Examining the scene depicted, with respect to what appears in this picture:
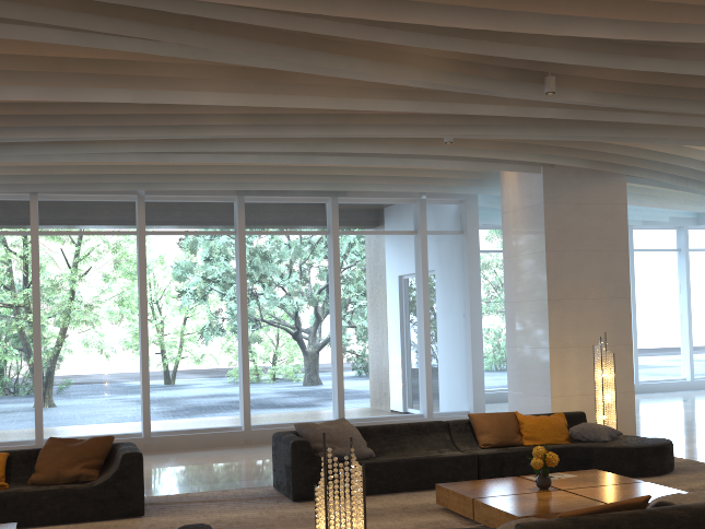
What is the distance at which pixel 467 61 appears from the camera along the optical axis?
765 cm

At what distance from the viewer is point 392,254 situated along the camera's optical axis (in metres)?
14.6

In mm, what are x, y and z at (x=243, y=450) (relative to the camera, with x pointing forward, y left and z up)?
(12932, 1458, -2492)

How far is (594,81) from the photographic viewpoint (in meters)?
8.31

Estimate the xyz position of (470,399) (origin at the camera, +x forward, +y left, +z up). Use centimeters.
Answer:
(1472, -181, -207)

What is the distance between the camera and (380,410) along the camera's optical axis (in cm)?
1442

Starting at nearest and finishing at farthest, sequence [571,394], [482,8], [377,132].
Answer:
[482,8], [377,132], [571,394]

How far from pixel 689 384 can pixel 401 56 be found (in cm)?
1517

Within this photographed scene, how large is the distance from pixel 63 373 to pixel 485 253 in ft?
30.1

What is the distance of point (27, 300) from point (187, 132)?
4.92 m

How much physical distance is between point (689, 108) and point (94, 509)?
6.40 metres

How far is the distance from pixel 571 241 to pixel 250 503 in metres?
5.79

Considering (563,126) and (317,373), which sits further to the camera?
(317,373)

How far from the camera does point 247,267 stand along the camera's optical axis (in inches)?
550

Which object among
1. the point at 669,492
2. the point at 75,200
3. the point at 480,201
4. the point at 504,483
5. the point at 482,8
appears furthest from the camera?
the point at 480,201

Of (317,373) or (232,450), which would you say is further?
(317,373)

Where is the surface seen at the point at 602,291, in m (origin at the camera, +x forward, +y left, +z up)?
(12.64, -3.29, -0.35)

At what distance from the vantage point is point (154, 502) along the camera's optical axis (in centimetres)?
923

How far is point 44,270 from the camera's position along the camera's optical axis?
13.2m

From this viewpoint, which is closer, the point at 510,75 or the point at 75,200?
the point at 510,75

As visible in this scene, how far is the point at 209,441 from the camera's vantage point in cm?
1343

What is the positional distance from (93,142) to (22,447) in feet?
15.7

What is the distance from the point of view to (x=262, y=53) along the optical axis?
6.72 meters
